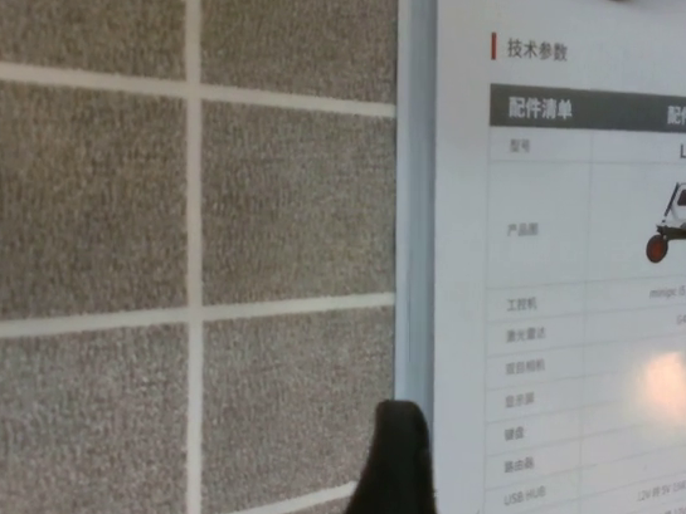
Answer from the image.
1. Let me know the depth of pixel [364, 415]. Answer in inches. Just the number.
7.0
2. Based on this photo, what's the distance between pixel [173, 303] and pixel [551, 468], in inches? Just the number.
4.4
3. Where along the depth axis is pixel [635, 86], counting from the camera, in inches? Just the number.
8.1
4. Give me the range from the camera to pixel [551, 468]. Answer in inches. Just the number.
7.9
